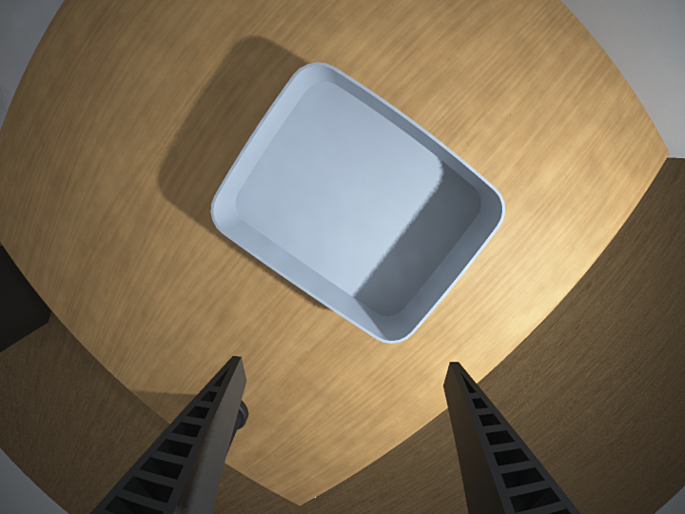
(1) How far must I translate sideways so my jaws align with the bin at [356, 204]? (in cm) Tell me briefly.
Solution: From here, 1.0 cm right.
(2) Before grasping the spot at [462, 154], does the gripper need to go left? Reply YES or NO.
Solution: NO.
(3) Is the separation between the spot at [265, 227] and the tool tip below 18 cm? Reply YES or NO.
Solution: NO.
